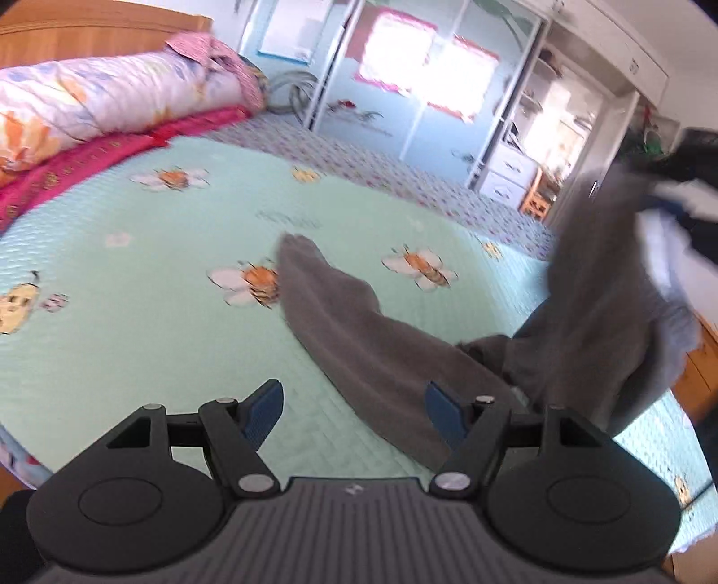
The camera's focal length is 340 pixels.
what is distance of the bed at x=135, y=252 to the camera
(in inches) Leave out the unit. 15.8
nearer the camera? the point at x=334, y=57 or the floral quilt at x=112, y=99 floral quilt at x=112, y=99
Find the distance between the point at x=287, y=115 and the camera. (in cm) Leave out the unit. 217.2
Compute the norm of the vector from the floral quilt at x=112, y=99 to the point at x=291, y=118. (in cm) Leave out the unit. 192.2
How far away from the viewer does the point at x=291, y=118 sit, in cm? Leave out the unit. 218.4
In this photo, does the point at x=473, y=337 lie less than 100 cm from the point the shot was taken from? yes
